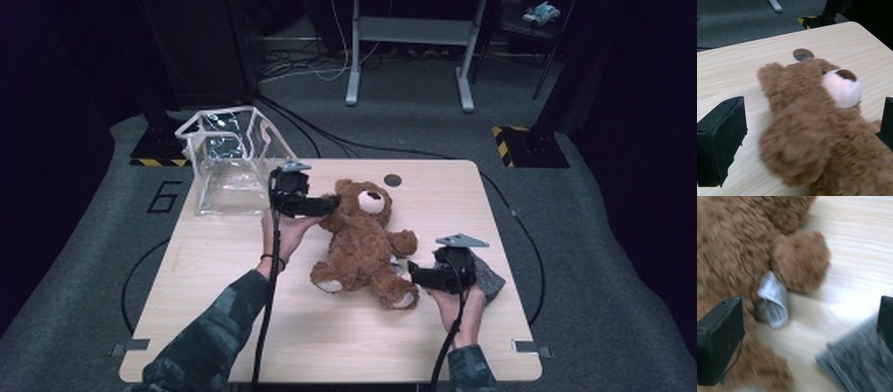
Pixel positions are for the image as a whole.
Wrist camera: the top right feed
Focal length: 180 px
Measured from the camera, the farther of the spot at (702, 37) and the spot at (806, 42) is the spot at (702, 37).
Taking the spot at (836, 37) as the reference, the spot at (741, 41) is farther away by 91 centimetres.
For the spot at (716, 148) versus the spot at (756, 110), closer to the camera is the spot at (716, 148).
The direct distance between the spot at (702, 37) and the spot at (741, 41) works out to 29 centimetres.
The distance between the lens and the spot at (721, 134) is 7 centimetres.
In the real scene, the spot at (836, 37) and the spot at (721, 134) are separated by 46 centimetres, point to point.
